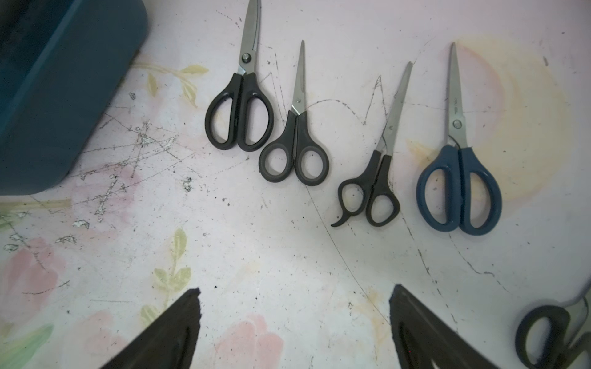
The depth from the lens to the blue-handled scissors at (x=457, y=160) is 7 inches.
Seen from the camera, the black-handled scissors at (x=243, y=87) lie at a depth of 8 inches.
